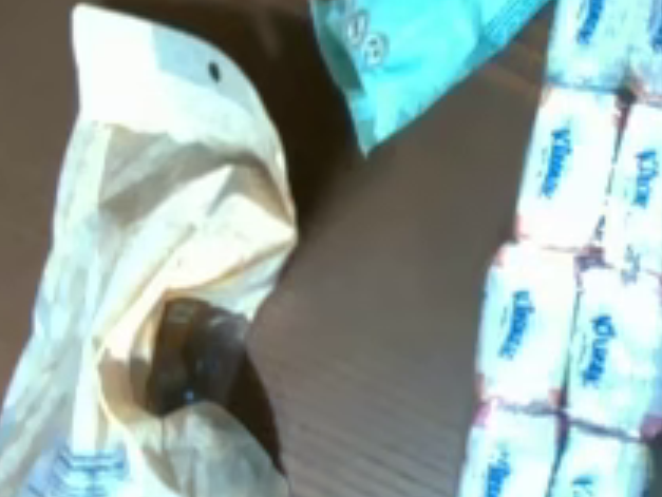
**distance camera the yellow bag near (137, 352)
I need it in cm. Leave out the unit. Write 'none' for anything that's not in the picture.**
39.7

